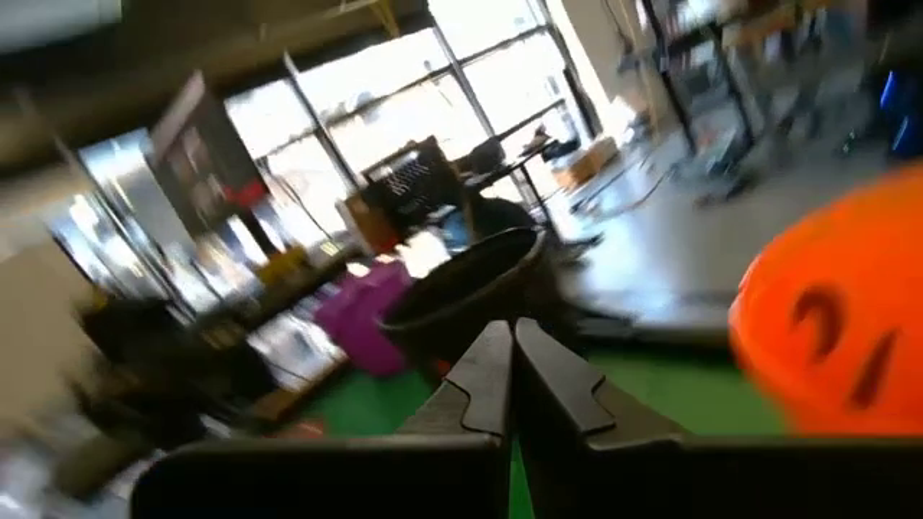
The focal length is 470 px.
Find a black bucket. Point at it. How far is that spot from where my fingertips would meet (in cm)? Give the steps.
Where the fingertips would meet: at (515, 340), depth ≈ 10.9 cm
Black bucket: at (495, 283), depth ≈ 36.3 cm
Ahead = object depth - fingertip depth = 36.3 - 10.9 = 25.4 cm
Right of the fingertips ≈ 0.9 cm
Down from the fingertips ≈ -0.1 cm
Distance = √(ahead² + right² + down²) = √(25.4² + 0.9² + (-0.1)²) = 25.4 cm
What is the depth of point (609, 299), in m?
2.512
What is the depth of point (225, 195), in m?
1.351
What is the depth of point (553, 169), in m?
4.442
